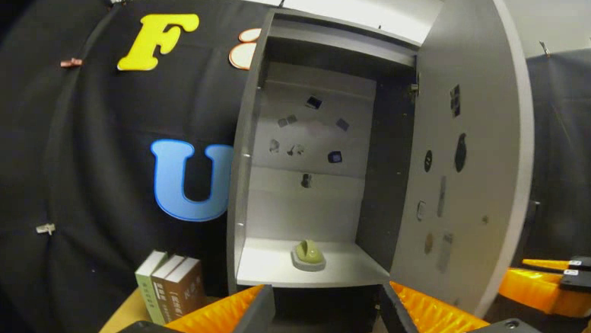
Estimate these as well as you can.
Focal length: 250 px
Comparing the spot at pixel column 271, row 270 and the spot at pixel column 341, row 129, the more distant object is the spot at pixel column 341, row 129.
The spot at pixel column 207, row 204 sits 84cm from the camera.
Of the spot at pixel column 440, row 82 and the spot at pixel column 260, row 134, the shallower in depth is the spot at pixel column 440, row 82.
From where the picture was taken, the spot at pixel column 203, row 243 is about 83cm away.
In camera coordinates, the spot at pixel column 373, row 1 has a depth of 107cm.
The spot at pixel column 203, row 243 lies at a distance from the spot at pixel column 260, row 134 of about 50cm.
